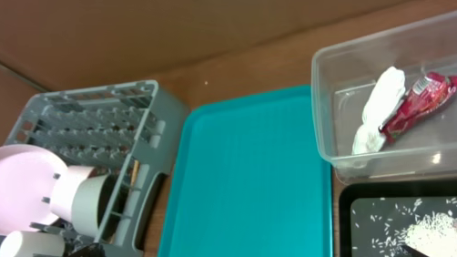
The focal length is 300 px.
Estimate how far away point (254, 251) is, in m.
0.464
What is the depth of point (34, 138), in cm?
80.9
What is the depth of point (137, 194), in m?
0.550
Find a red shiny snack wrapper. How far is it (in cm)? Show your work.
Location: (433, 89)
Endpoints: (379, 130), (452, 75)
Apparent size = √((452 − 379)² + (130 − 75)²) = 91 px
True size ≈ 13.4 cm
Distance from the camera = focal length × true size / apparent size = 300 × 13.4 / 91 = 44.2 cm
